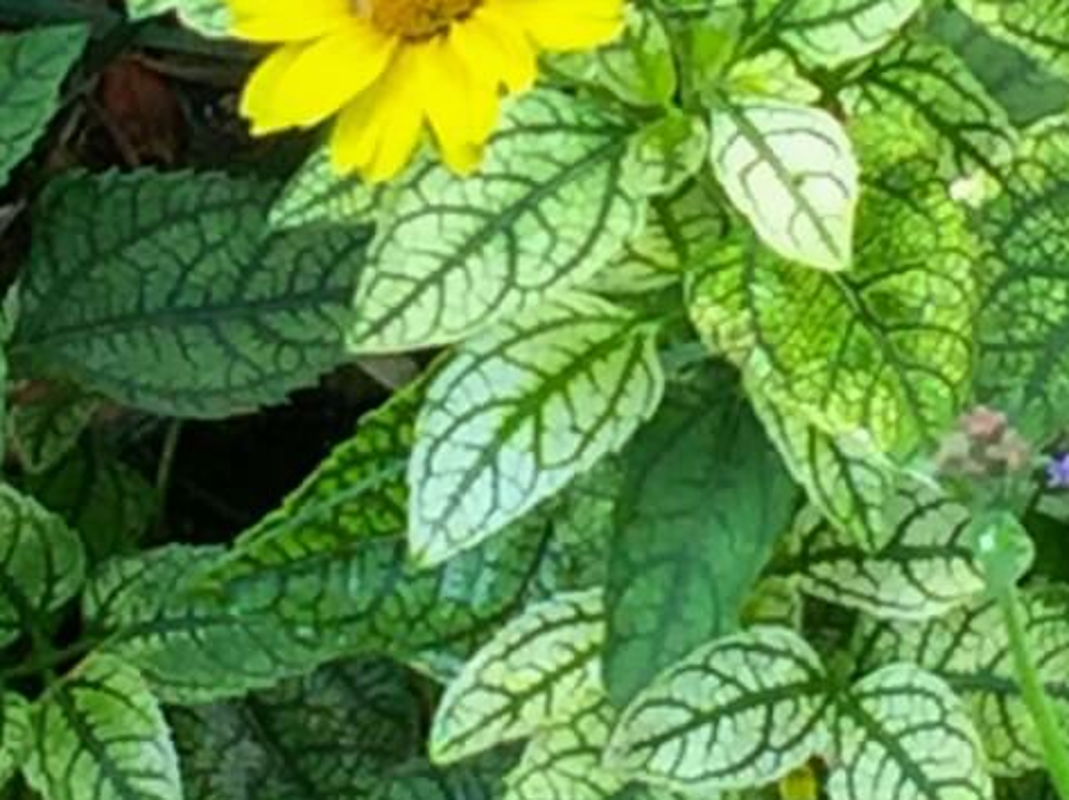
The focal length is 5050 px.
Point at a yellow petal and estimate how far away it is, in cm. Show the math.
Pixel: (315, 77)
Endpoints: (242, 114), (392, 37)
Apparent span = sqrt((392 - 242)^2 + (114 - 37)^2) = 169 px
Physical span: about 2.5 cm
Depth = focal length * physical span / apparent span = 5050 * 2.5 / 169 = 74.7 cm
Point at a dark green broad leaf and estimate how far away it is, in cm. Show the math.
Pixel: (179, 294)
Endpoints: (25, 272), (346, 312)
Apparent span = sqrt((346 - 25)^2 + (312 - 272)^2) = 323 px
Physical span: about 6.1 cm
Depth = focal length * physical span / apparent span = 5050 * 6.1 / 323 = 95.4 cm
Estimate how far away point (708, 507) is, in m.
0.803
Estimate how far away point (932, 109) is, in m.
0.801
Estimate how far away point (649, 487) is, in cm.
80.5
